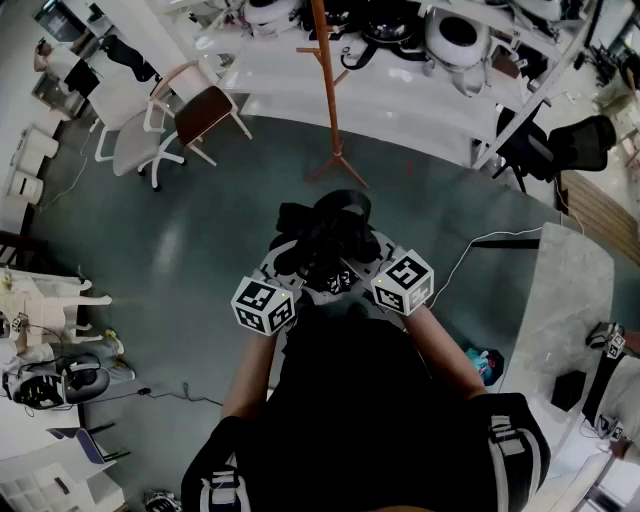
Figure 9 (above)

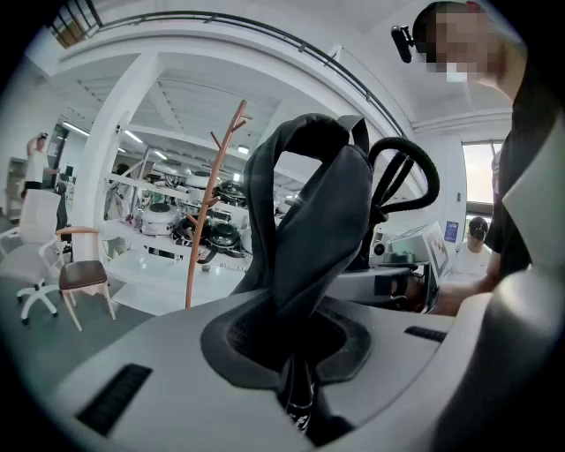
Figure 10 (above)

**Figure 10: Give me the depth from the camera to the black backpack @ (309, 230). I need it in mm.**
roughly 87 mm

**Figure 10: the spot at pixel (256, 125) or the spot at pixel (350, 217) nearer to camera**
the spot at pixel (350, 217)

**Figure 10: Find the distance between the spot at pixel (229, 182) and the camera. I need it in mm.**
roughly 1133 mm

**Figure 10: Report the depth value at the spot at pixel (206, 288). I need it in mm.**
roughly 1141 mm

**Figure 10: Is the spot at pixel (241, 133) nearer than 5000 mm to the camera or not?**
yep

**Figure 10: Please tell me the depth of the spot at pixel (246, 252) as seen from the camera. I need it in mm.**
roughly 1202 mm

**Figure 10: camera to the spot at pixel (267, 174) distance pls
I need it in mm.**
roughly 93 mm

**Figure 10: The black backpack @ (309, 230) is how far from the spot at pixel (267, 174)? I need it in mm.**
roughly 50 mm

